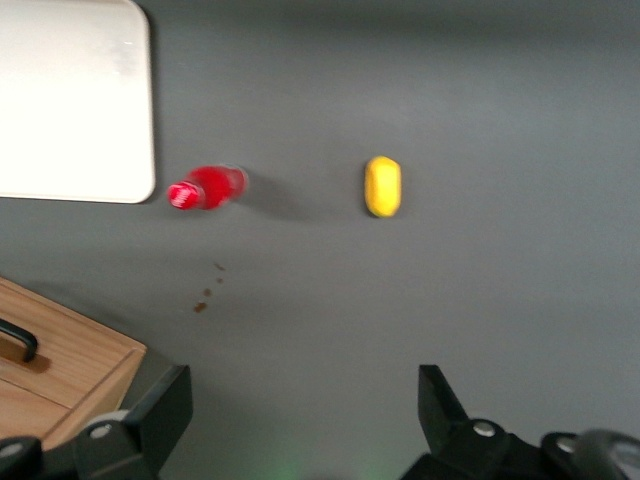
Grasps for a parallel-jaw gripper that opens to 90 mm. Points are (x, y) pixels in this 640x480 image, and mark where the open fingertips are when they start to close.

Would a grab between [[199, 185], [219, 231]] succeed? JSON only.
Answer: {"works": false, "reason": "finger_hits_object"}

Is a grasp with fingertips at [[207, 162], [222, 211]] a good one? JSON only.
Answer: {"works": false, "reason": "slips"}

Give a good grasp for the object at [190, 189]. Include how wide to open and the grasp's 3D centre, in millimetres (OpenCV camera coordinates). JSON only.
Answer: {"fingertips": [[191, 167], [210, 215]], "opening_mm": 53, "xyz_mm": [-131, -51, 406]}

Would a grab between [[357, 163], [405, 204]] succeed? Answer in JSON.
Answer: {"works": true}

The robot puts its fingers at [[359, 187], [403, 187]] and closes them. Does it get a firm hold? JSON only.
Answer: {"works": true}

